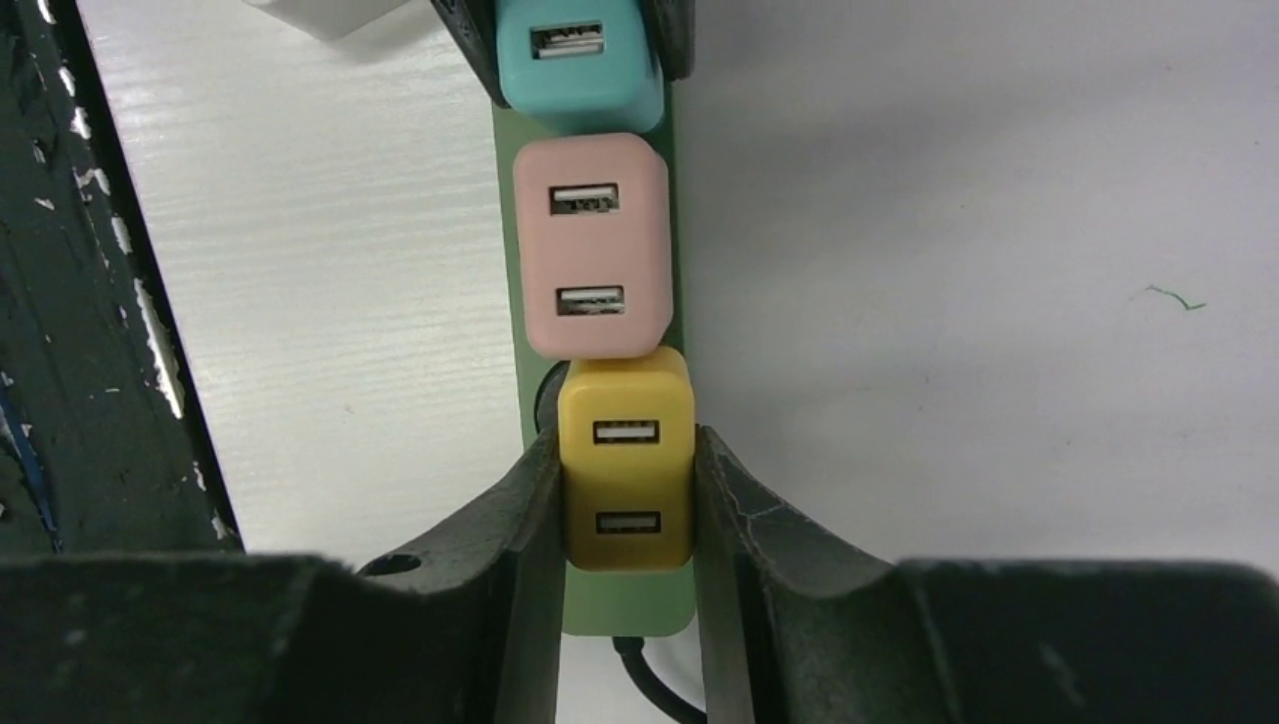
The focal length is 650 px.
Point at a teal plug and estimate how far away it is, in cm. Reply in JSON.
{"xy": [579, 68], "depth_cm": 11.1}
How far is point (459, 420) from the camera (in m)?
0.213
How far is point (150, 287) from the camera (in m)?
0.210
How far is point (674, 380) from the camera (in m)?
0.119
